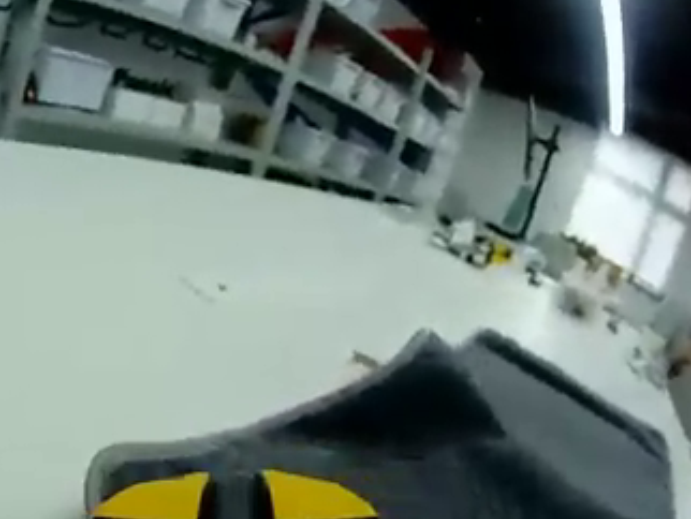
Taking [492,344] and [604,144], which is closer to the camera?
[492,344]

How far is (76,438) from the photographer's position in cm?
17.2

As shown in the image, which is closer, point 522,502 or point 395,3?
point 522,502

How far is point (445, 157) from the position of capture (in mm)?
5204

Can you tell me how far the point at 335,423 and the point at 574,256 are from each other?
3161 mm

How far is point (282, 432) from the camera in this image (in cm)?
23.7

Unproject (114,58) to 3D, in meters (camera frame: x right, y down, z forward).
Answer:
(-1.271, -1.197, 2.216)

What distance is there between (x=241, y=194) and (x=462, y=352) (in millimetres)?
581

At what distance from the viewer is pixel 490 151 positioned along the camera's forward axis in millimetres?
5819

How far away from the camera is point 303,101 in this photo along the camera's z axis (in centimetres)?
367.9

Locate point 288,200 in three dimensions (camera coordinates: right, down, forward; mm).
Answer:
(-129, -136, 1041)

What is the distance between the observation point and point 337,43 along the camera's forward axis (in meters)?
3.575

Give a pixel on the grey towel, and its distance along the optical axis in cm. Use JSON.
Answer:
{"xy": [544, 490], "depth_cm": 26.6}

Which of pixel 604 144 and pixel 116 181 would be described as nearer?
pixel 116 181

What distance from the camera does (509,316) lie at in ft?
2.712

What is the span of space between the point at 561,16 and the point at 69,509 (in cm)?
444.0

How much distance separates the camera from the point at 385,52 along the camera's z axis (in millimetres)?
3399

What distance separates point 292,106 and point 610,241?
457.6cm
